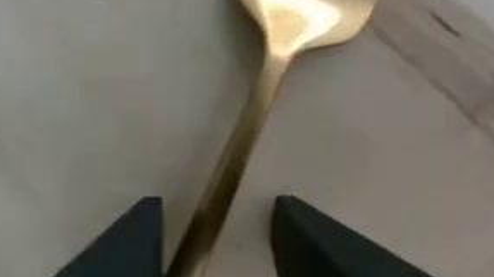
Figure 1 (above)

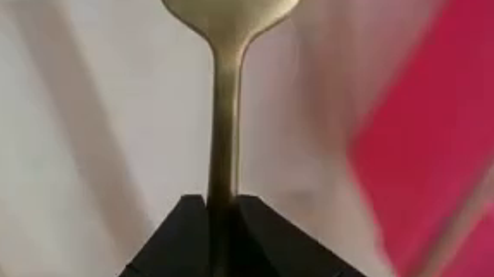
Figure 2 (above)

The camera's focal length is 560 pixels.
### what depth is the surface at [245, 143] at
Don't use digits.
twenty-five centimetres

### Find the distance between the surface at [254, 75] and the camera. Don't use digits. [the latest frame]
twenty-three centimetres

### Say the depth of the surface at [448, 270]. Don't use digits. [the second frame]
twenty-four centimetres

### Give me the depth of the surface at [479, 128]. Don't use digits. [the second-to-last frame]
eleven centimetres

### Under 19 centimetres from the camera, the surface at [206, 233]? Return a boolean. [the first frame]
true

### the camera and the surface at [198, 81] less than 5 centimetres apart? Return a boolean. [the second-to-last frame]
false

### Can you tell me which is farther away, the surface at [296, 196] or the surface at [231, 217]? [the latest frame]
the surface at [296, 196]

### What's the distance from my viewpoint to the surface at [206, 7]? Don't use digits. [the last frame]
nine centimetres

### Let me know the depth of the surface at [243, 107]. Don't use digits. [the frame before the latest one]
ten centimetres

